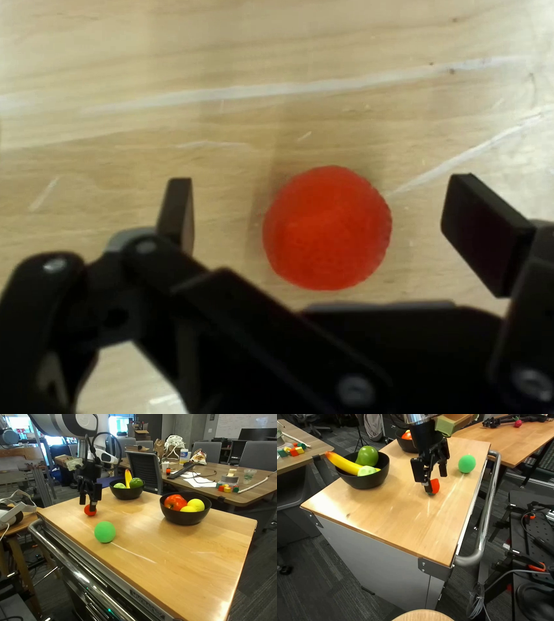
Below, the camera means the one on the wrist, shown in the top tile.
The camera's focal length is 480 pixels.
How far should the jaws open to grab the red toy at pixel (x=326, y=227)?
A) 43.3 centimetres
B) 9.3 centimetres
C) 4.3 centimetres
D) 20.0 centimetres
C

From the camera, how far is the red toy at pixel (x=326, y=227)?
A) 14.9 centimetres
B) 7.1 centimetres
A

